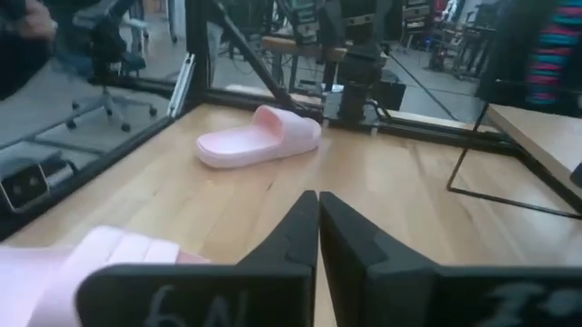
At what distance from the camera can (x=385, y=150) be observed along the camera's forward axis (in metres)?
0.581

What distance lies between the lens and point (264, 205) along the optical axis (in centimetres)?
38.6

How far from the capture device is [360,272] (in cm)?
6.5

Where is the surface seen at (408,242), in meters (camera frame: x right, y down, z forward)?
(0.143, 0.096, 0.356)

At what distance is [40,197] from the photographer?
327 millimetres

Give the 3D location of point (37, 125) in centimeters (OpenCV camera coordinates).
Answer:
(-186.6, -27.4, 217.2)

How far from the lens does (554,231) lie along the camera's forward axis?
0.409 m

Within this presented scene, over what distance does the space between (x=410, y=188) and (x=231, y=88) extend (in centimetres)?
47.9

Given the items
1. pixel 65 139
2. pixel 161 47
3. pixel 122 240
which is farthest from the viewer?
pixel 161 47

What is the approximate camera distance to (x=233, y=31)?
2.022 feet

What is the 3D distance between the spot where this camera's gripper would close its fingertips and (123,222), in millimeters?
299

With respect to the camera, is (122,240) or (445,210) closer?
(122,240)

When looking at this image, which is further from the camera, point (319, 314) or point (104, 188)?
point (104, 188)

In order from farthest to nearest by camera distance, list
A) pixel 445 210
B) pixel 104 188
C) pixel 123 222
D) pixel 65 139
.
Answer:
pixel 65 139, pixel 445 210, pixel 104 188, pixel 123 222

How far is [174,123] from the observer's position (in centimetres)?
57.7

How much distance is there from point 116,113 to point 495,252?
2.689 meters

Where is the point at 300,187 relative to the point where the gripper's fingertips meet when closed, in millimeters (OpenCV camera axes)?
(4, 17, 324)

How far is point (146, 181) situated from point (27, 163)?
4.96 inches

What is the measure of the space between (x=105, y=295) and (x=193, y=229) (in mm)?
316

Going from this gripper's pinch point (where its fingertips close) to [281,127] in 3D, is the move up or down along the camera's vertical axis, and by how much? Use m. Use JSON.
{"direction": "up", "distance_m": 0.077}

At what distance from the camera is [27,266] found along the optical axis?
0.227 metres

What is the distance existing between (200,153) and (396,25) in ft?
1.052

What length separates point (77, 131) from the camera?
219.6 centimetres

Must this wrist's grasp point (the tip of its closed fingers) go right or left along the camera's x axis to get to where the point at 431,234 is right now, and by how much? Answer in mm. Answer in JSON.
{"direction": "right", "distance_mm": 168}

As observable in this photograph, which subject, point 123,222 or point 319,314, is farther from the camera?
point 123,222

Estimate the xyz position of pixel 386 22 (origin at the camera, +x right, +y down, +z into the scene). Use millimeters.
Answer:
(123, -179, 376)

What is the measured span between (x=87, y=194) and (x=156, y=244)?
0.606ft
